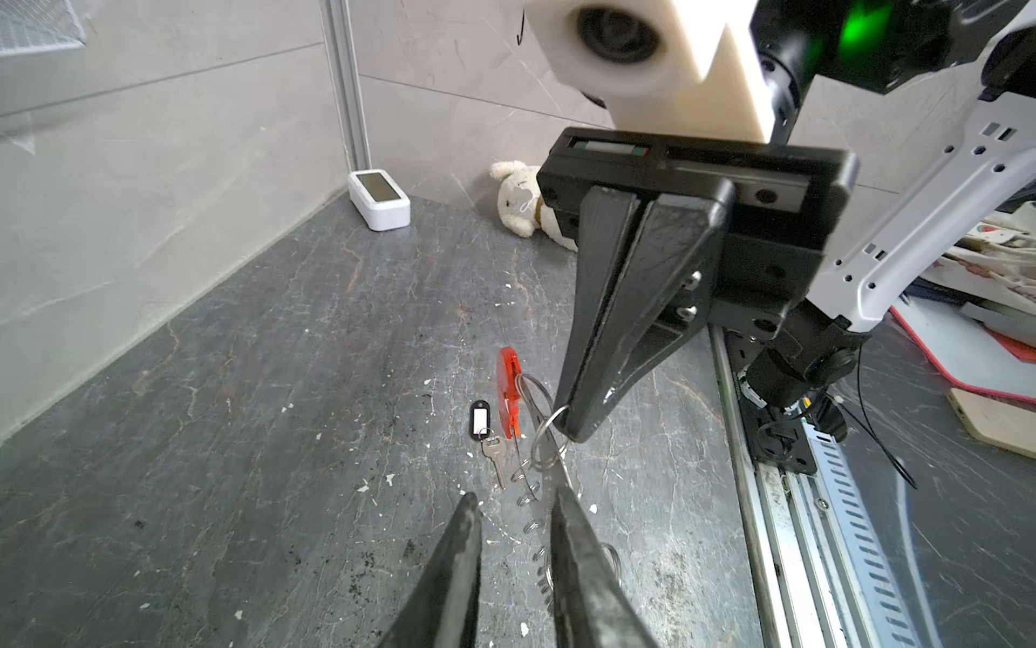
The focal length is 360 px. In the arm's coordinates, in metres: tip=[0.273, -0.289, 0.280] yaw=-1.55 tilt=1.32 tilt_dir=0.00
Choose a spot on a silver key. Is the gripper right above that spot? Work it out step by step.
Silver key: pixel (494, 449)
Going straight down, the gripper lands: below the image
Error right in the image: about -0.004 m
Error up in the image: about 0.163 m
Image right, in the arm's axes = (cos(yaw), sin(yaw)) = (cos(-1.55), sin(-1.55)) = (0.021, -1.000)
Image up, in the arm's axes = (-sin(yaw), cos(yaw)) = (1.000, 0.021)
Move = error right * image right + error up * image up = -0.004 * (0.021, -1.000) + 0.163 * (1.000, 0.021) = (0.163, 0.007) m
New position = tip + move = (0.273, -0.289) + (0.163, 0.007) = (0.436, -0.282) m
Length of the move = sqrt(0.163^2 + 0.007^2) = 0.163 m
Lined up (within 0.02 m)? 0.163 >= 0.02, so no
